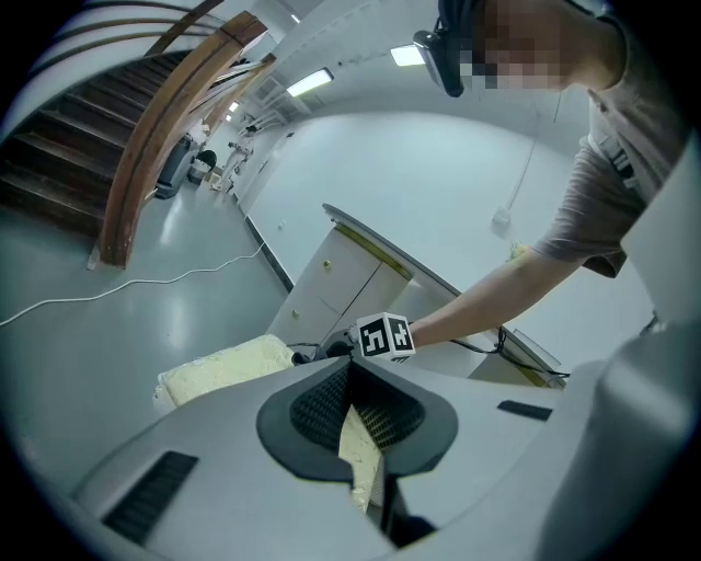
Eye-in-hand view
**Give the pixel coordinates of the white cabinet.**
(351, 273)

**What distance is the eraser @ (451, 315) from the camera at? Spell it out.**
Eraser not visible.

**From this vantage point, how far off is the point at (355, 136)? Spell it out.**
One hundred forty-nine centimetres.

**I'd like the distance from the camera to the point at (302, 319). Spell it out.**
Sixty centimetres.

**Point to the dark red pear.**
Not in this picture.

